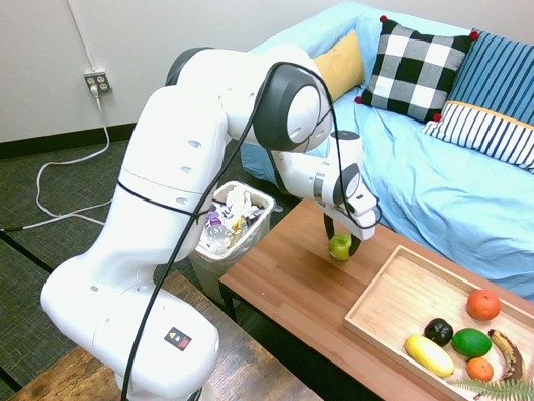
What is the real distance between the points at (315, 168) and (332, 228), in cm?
29.7
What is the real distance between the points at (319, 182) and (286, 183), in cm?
7.7
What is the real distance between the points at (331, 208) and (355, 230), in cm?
9.5
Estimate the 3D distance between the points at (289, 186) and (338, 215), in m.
0.202
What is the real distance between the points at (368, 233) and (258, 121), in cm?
57.3
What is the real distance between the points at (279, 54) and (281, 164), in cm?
28.6
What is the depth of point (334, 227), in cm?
111.1
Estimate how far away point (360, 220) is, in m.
0.939
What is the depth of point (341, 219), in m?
1.021
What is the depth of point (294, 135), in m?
0.480
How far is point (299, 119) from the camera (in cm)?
46.9
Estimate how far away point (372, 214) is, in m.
0.953
